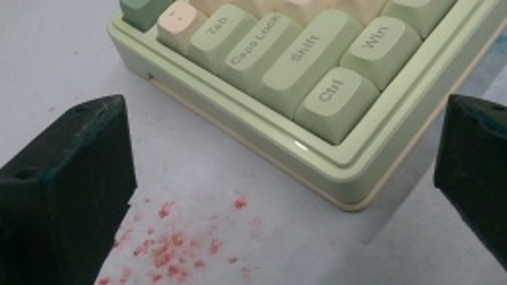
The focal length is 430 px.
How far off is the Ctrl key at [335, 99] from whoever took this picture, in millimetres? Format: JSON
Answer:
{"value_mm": 130}
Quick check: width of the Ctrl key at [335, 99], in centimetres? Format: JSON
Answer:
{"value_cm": 1.7}
